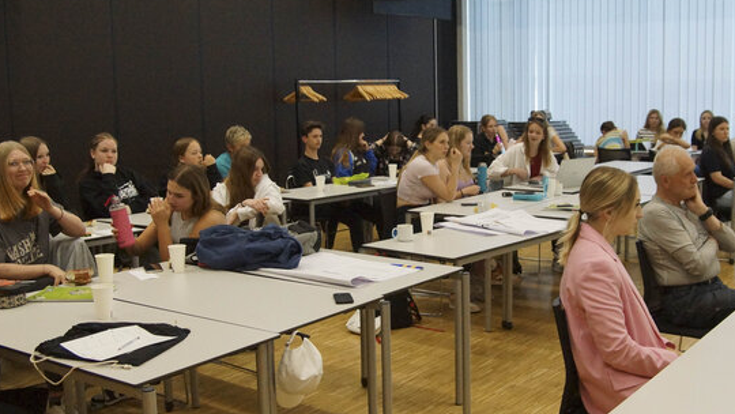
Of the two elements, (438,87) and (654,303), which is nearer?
(654,303)

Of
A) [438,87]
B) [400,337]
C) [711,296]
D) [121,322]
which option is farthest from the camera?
[438,87]

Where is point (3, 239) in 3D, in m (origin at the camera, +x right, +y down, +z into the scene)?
(-1.53, 0.14, 3.74)

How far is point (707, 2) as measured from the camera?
36.0 feet

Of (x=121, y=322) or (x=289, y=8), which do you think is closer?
(x=121, y=322)

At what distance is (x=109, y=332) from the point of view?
283 centimetres

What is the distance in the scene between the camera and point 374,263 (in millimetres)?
3820

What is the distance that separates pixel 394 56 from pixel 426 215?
7038 millimetres

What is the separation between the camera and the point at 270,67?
960 cm

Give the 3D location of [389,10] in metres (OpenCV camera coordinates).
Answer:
(0.26, -2.26, 10.25)

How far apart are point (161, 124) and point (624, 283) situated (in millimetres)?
6411

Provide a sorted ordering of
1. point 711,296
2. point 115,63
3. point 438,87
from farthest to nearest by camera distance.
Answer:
point 438,87, point 115,63, point 711,296

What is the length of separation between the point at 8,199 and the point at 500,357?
2.71 meters

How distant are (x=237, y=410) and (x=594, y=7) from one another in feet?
30.0

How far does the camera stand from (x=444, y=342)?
5.26 metres

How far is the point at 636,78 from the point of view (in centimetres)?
1159

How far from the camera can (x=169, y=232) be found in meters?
4.17

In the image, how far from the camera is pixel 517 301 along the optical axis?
20.4 ft

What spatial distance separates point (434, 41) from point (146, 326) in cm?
975

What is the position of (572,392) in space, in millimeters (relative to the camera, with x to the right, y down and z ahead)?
(652, 591, 2777)

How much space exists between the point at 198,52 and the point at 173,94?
55cm

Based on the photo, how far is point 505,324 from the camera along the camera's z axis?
5.53 meters

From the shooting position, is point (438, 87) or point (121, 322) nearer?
point (121, 322)
